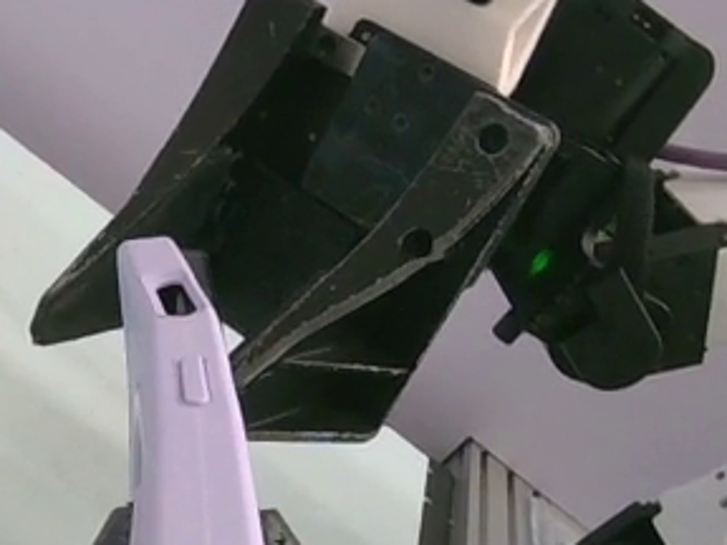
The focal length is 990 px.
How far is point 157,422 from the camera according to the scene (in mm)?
114

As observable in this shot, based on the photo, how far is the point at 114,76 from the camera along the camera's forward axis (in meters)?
0.821

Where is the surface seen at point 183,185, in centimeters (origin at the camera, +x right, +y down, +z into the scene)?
(-5.0, -2.4, 27.4)

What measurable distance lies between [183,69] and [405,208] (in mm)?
594

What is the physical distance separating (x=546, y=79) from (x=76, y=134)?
58.5 cm

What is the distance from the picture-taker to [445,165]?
0.265 metres

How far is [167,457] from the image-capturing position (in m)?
0.107

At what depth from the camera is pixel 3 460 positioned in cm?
47.0

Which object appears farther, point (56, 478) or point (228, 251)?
point (56, 478)

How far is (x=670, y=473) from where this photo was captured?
0.881 meters

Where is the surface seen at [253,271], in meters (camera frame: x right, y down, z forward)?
(-0.034, 0.000, 0.307)

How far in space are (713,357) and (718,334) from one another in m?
0.470

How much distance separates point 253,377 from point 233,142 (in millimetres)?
80

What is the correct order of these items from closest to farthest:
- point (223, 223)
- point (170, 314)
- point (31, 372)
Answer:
1. point (170, 314)
2. point (223, 223)
3. point (31, 372)

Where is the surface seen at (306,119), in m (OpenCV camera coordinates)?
(-0.018, -0.045, 0.301)

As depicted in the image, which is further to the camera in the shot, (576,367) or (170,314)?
(576,367)

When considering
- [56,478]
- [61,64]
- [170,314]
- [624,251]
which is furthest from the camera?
[61,64]

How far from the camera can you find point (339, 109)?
293 mm

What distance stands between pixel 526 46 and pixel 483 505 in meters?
0.563

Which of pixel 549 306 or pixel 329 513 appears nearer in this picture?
pixel 549 306

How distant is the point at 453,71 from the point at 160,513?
0.205 metres

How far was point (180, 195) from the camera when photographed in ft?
0.901

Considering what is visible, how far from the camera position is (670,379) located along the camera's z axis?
2.818 ft
